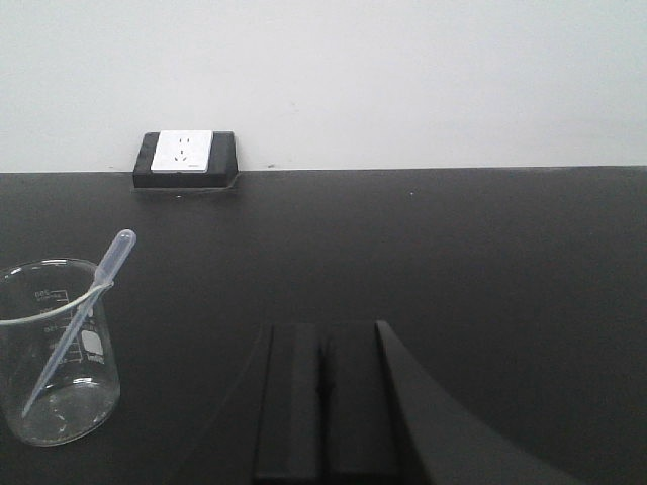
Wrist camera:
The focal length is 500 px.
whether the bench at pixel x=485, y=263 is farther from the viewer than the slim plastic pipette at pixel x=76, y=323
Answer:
Yes
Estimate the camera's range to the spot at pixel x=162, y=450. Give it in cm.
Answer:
30.0 centimeters
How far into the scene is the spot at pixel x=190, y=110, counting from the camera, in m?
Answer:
0.824 meters
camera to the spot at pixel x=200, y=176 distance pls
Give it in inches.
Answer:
30.7 inches
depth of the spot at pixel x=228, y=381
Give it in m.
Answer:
0.358 meters
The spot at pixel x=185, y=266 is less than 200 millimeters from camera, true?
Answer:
No
